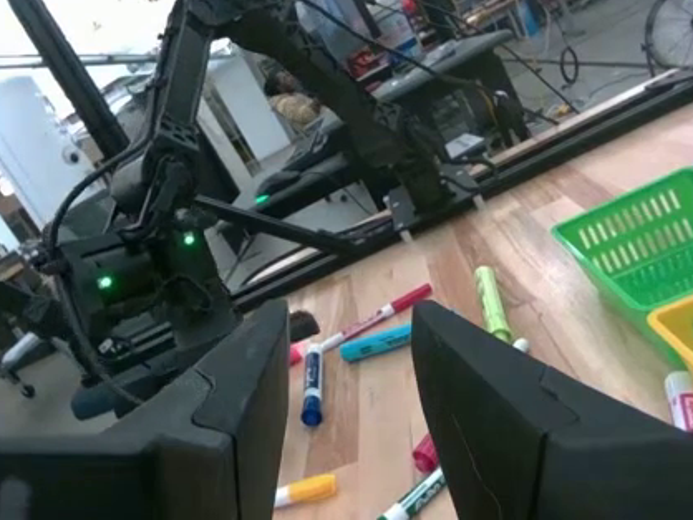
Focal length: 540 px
Tell me the gap between the fingertips and the green marker @ (486, 279). [centimeters] Answer in JSON. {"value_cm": 42.3}
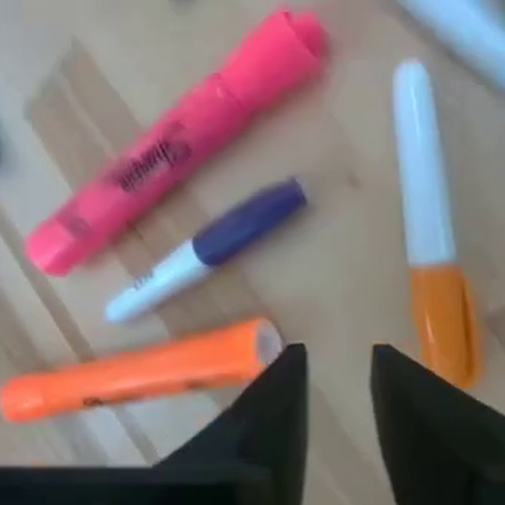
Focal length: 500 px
Tell me the gap between the fingertips and the orange highlighter @ (217, 358). [centimeters] Answer in JSON. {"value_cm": 5.4}
